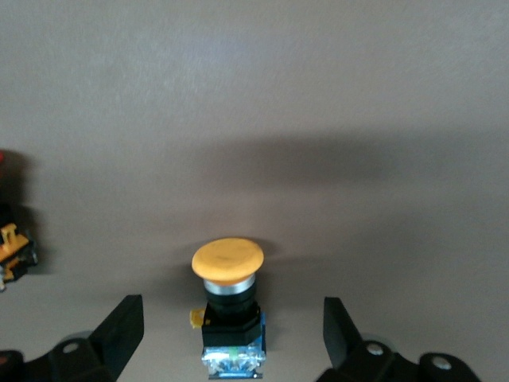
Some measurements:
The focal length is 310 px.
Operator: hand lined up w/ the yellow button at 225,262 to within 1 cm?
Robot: no
